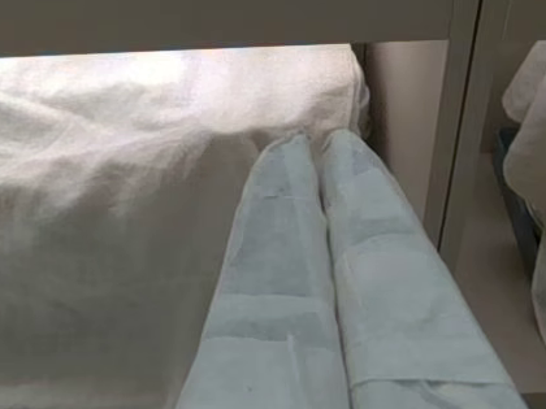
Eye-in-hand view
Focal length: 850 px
Question: What distance is the surface at 130,292 from the camera at?
Answer: 30.7 inches.

Question: Does the camera see the surface at 433,175 from a shorter distance than the surface at 394,138?
Answer: Yep.

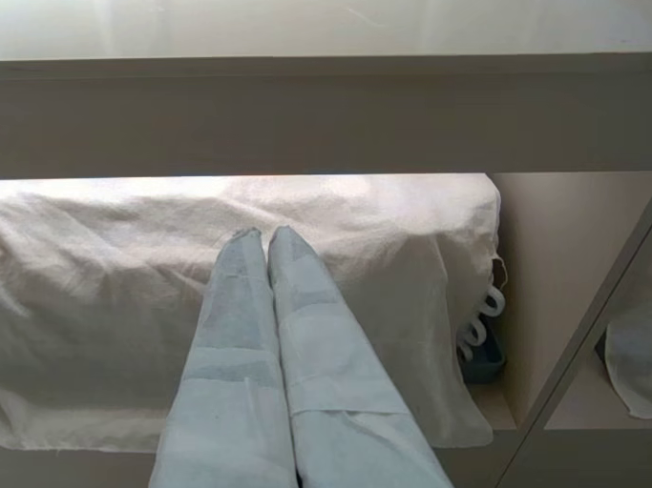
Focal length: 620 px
Question: What distance is the surface at 522,221 from the camera at?
Answer: 32.8 inches.

Question: Does the camera see the surface at 73,455 from a shorter distance than the surface at 5,45?
Answer: Nope.

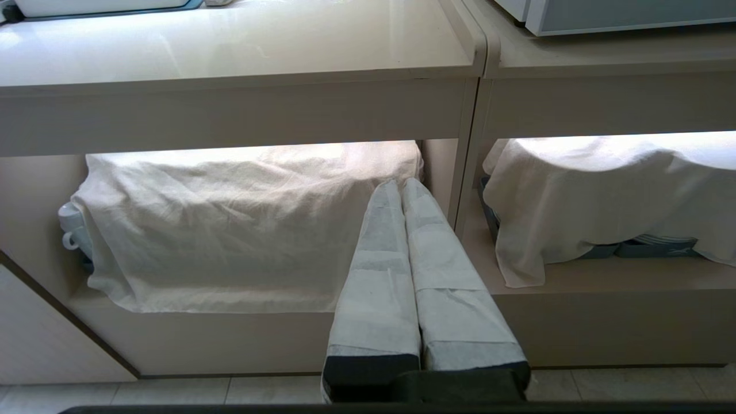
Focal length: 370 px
Question: What distance is the surface at 63,142 from the camera at?
Answer: 20.4 inches.

Question: Does the camera see the surface at 602,158 from a shorter distance than the surface at 593,38?
Answer: Nope.

